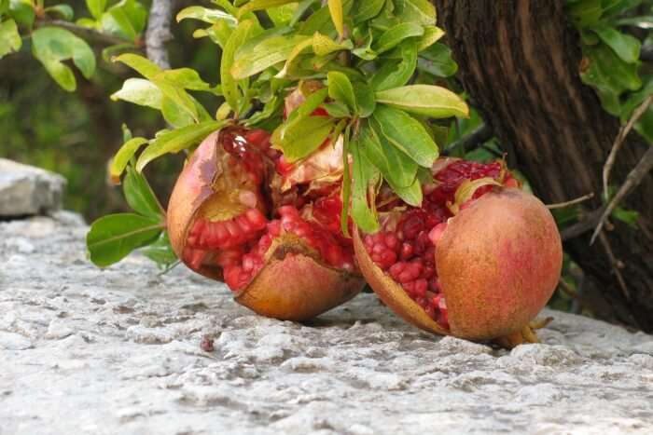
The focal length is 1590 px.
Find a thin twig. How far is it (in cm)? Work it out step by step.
Pixel: (85, 33)
Edges: (37, 20), (134, 44)
Span in pixels = sqrt((134 - 37)^2 + (44 - 20)^2) = 100 px
True span: about 6.5 cm
Distance from the camera = focal length * true span / span in pixels = 1590 * 6.5 / 100 = 103.3 cm
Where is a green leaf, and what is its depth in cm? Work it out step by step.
Pixel: (229, 63)
Edges: (236, 115), (241, 22)
Span in pixels = sqrt((241 - 236)^2 + (115 - 22)^2) = 93 px
True span: about 4.7 cm
Distance from the camera = focal length * true span / span in pixels = 1590 * 4.7 / 93 = 80.4 cm
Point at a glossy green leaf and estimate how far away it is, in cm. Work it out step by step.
Pixel: (424, 101)
Edges: (376, 94), (468, 108)
Span in pixels = sqrt((468 - 376)^2 + (108 - 94)^2) = 93 px
True span: about 4.4 cm
Distance from the camera = focal length * true span / span in pixels = 1590 * 4.4 / 93 = 75.2 cm
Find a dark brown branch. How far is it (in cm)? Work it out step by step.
Pixel: (471, 139)
Edges: (443, 153), (491, 129)
Span in pixels = sqrt((491 - 443)^2 + (153 - 129)^2) = 54 px
True span: about 3.2 cm
Distance from the camera = focal length * true span / span in pixels = 1590 * 3.2 / 54 = 94.2 cm
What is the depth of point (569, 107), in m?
0.90
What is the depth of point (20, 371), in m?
0.70
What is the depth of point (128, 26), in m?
1.02
